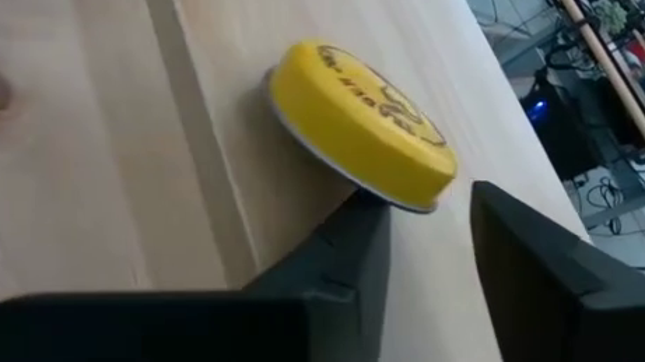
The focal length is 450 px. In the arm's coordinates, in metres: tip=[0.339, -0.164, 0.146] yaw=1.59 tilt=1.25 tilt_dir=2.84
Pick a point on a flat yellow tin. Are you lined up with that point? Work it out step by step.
Flat yellow tin: pixel (358, 139)
Going straight down, the gripper lands at: (405, 213)
Offset right in the image ≈ -0.028 m
Offset up in the image ≈ 0.000 m
Image right, in the arm's axes = (cos(yaw), sin(yaw)) = (cos(1.59), sin(1.59)) = (-0.019, 1.000)
Image up, in the arm's axes = (-sin(yaw), cos(yaw)) = (-1.000, -0.019)
Move = offset right × image right + offset up × image up = -0.028 × (-0.019, 1.000) + 0.000 × (-1.000, -0.019) = (0.001, -0.028) m
Target = tip + move = (0.339, -0.164) + (0.001, -0.028) = (0.340, -0.192) m
Distance to move = √(0.001² + (-0.028)²) = 0.028 m
Lined up (within 0.02 m)? 0.028 ≥ 0.02, so no
